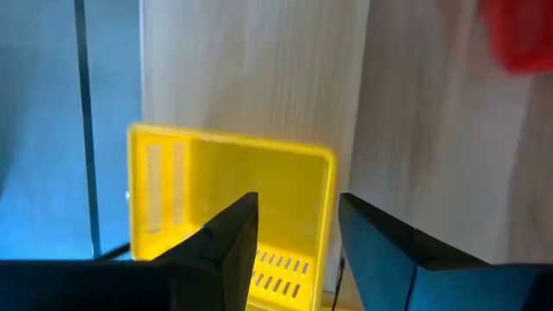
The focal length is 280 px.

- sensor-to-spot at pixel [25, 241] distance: 6.3 feet.
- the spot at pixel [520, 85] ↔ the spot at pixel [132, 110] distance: 4.9 feet.
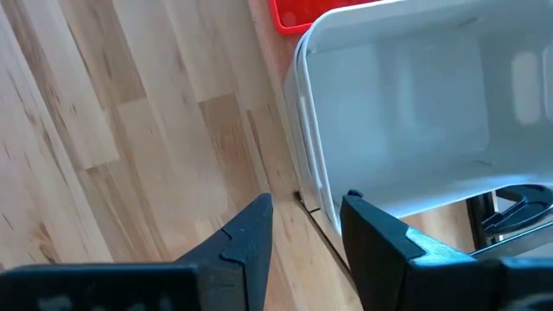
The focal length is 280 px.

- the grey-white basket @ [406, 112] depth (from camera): 0.9 feet.
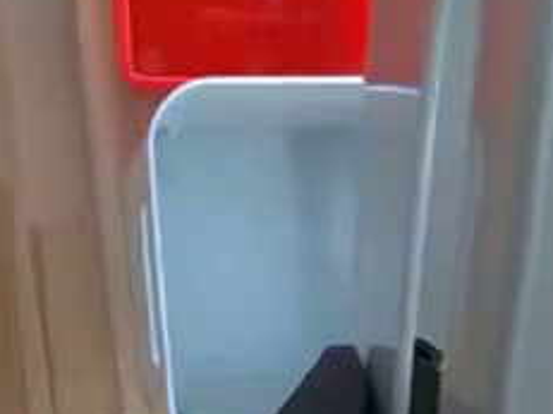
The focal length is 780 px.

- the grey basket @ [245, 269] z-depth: 1.2 feet.
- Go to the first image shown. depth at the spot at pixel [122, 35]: 4.3 feet.
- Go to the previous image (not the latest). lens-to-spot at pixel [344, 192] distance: 0.9 feet.
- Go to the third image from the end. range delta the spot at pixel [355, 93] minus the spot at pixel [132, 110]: -3.8 feet.
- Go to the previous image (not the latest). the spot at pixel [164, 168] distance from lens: 0.9 feet.
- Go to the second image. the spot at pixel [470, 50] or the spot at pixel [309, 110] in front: The spot at pixel [309, 110].
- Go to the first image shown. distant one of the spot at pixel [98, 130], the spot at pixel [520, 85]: The spot at pixel [98, 130].
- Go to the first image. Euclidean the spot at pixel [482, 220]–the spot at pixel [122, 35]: 5.1 feet.
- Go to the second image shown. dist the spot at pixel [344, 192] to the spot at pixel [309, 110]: 0.4 feet.
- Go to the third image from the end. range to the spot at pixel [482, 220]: 0.7 feet.
